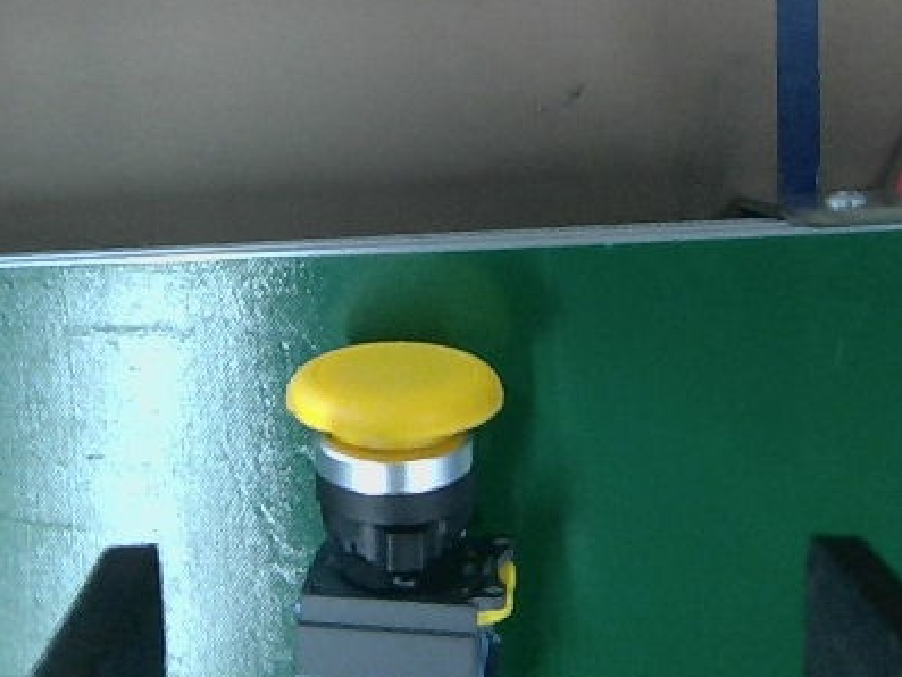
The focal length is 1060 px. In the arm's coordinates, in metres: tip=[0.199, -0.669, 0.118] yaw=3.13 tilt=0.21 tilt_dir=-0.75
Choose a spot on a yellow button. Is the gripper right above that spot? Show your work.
Yellow button: at (382, 398)
Where the gripper would land: (501, 476)
Error right in the image ≈ -0.020 m
Error up in the image ≈ 0.018 m
Image right, in the arm's axes = (cos(yaw), sin(yaw)) = (cos(3.13), sin(3.13)) = (-1.000, 0.012)
Image up, in the arm's axes = (-sin(yaw), cos(yaw)) = (-0.012, -1.000)
Move = error right × image right + error up × image up = -0.020 × (-1.000, 0.012) + 0.018 × (-0.012, -1.000) = (0.020, -0.018) m
Target = tip + move = (0.199, -0.669) + (0.020, -0.018) = (0.219, -0.687) m
Distance to move = √(0.020² + (-0.018)²) = 0.027 m
Lined up (within 0.02 m)? 0.027 ≥ 0.02, so no
